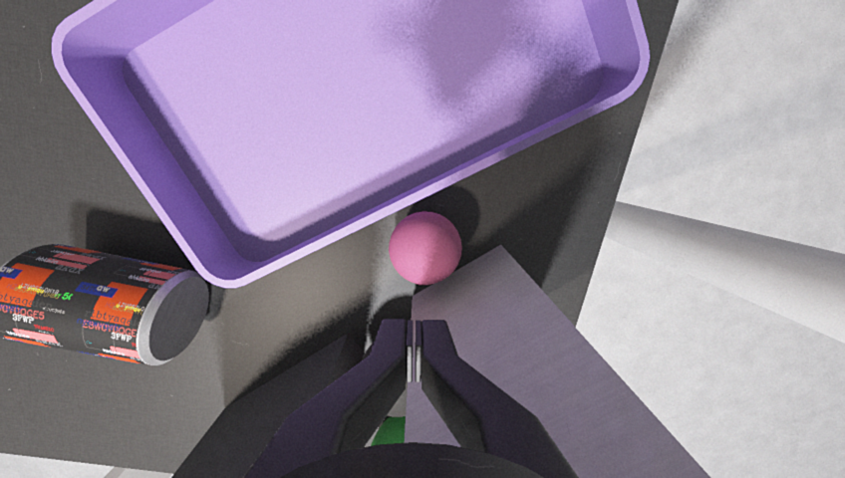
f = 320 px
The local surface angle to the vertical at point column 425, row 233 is 52°.
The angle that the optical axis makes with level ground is 75°.
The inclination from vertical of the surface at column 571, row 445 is 0°.
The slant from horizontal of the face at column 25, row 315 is 7°.
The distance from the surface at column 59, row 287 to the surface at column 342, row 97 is 23.5 cm.
